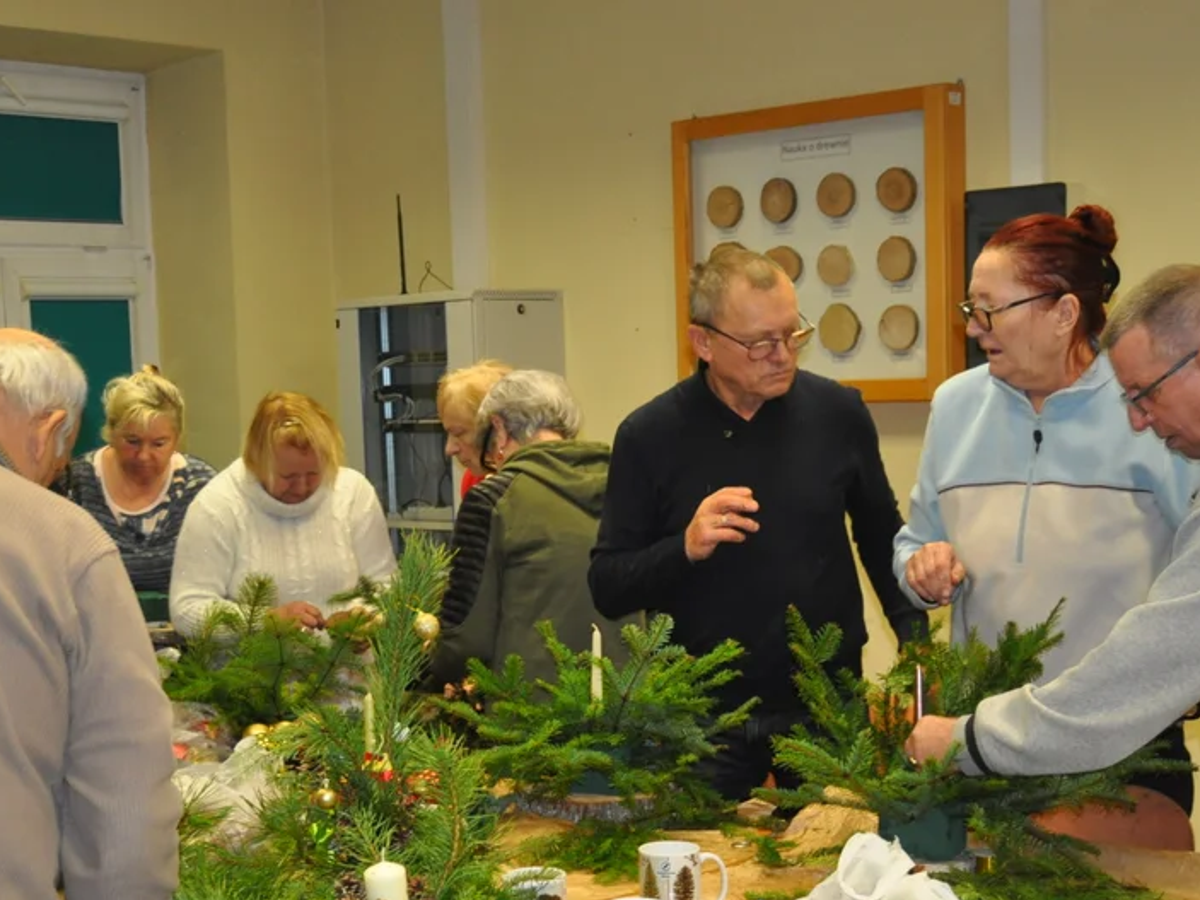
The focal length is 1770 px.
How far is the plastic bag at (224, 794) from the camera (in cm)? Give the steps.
Opposite edges: (182, 801), (274, 757)
Actual size ≈ 16.8 cm
Size in pixels = √((274 - 182)² + (801 - 757)²) = 102 px
Distance = focal length × actual size / size in pixels = 1770 × 16.8 / 102 = 291.5 cm
